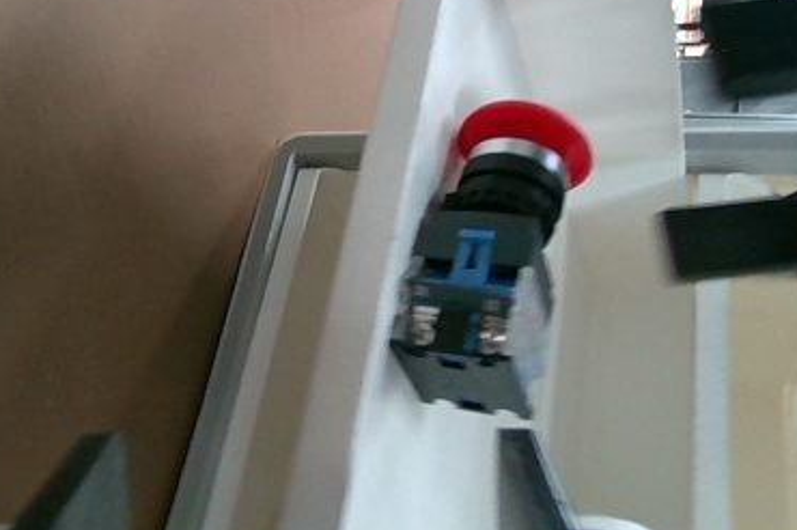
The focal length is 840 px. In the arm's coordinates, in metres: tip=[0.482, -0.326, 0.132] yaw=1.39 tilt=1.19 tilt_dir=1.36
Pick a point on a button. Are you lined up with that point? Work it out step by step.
Button: at (483, 291)
Going straight down, the gripper lands at: (314, 465)
Gap right in the image ≈ 0.041 m
Gap up in the image ≈ 0.026 m
Image right, in the arm's axes = (cos(yaw), sin(yaw)) = (cos(1.39), sin(1.39)) = (0.180, 0.984)
Image up, in the arm's axes = (-sin(yaw), cos(yaw)) = (-0.984, 0.180)
Move = gap right × image right + gap up × image up = 0.041 × (0.180, 0.984) + 0.026 × (-0.984, 0.180) = (-0.018, 0.045) m
New position = tip + move = (0.482, -0.326) + (-0.018, 0.045) = (0.464, -0.281) m
Length of the move = √((-0.018)² + 0.045²) = 0.048 m
Lined up (within 0.02 m)? 0.048 ≥ 0.02, so no
